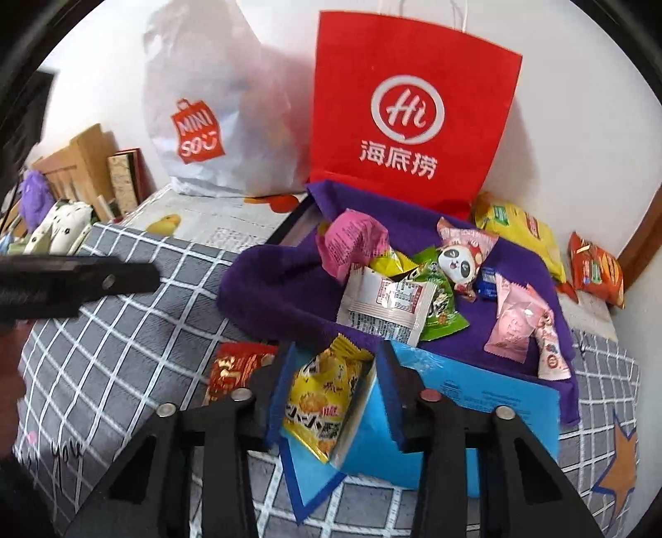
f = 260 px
nearer the camera? the red packet located at 235,368 or the red bag located at 413,116
Answer in a sentence.

Of the two, the red packet located at 235,368 and the red bag located at 413,116, the one nearest the camera is the red packet.

nearer the camera? the point at 491,116 or the yellow packet located at 323,406
Answer in a sentence.

Of the two, the point at 491,116 and the yellow packet located at 323,406, the one nearest the camera is the yellow packet located at 323,406.

nearer the camera? the point at 203,94 or the blue box located at 387,459
Answer in a sentence.

Of the two, the point at 203,94 and the blue box located at 387,459, the one nearest the camera is the blue box located at 387,459.

nearer the camera? the purple cloth located at 272,285 or the point at 408,318
Answer in a sentence.

Of the two, the purple cloth located at 272,285 and the point at 408,318, the one nearest the camera is the point at 408,318.

nearer the camera? the white bag located at 219,123 or the point at 524,168
Answer in a sentence.

Of the two, the white bag located at 219,123 and the point at 524,168, the one nearest the camera is the white bag located at 219,123.

nearer the camera? the point at 159,354 or the point at 517,216
Answer in a sentence.

Of the two, the point at 159,354 and the point at 517,216, the one nearest the camera is the point at 159,354.

depth from camera for the point at 457,173
Use a full sentence.

The distance from the camera to the point at 457,173 comes out to 26.4 cm.

